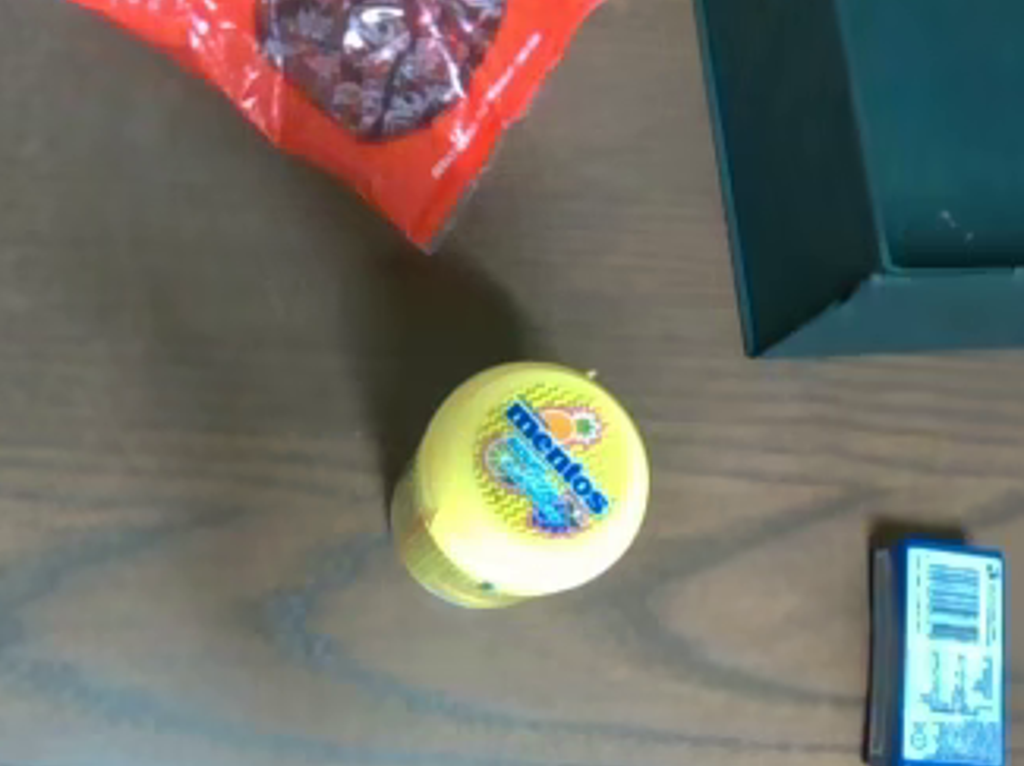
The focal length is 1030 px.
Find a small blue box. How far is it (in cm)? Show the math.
Location: (937, 578)
Opposite edges: (871, 661), (1003, 661)
Size in pixels = 1003 - 871 = 132 px
Actual size: about 4.1 cm
Distance = focal length * actual size / size in pixels = 1030 * 4.1 / 132 = 32.0 cm
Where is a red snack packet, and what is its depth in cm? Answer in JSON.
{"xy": [382, 48], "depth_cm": 32.0}
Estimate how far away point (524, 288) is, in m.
0.348
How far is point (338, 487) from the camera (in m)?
0.326
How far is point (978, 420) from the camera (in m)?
0.371
